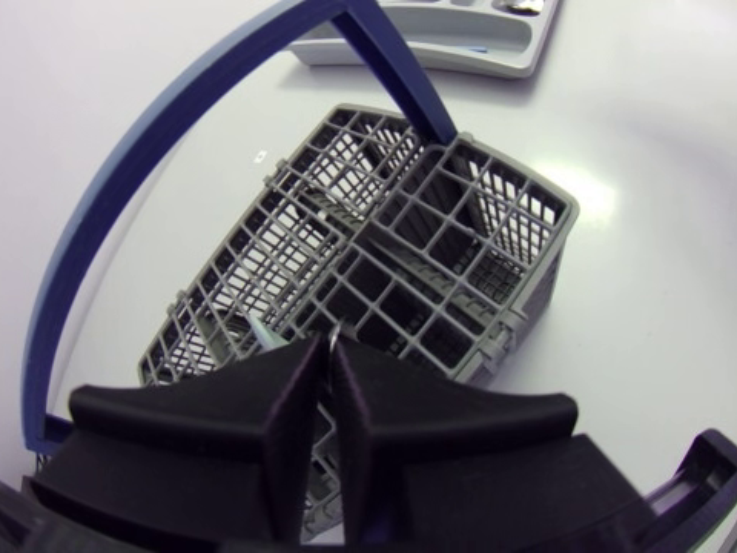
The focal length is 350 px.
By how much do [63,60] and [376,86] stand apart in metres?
0.509

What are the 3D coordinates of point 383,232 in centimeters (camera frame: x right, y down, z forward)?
(0.6, -1.8, 14.6)

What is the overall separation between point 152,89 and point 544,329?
2.184 feet

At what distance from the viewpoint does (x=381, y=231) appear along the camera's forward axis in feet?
0.477

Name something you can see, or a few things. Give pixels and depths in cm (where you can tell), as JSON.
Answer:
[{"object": "cutlery basket", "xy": [470, 263]}, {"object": "blue handle", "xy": [131, 169], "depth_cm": 6.3}]

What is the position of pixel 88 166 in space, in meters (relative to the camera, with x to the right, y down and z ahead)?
(-0.473, -0.181, 0.428)

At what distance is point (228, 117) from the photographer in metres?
0.493

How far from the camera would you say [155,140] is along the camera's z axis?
2.50 inches

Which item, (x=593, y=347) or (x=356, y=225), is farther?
(x=593, y=347)

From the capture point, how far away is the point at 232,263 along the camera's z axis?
18.2cm

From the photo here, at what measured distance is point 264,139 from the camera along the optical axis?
41.8 cm

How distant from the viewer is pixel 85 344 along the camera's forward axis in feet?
1.551

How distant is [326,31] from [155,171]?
1.285 feet

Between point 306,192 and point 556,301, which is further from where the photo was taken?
point 556,301

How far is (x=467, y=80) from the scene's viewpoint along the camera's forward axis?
0.307 meters

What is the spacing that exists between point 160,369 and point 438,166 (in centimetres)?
18.3

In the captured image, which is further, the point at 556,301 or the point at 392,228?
the point at 556,301

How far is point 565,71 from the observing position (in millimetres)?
260
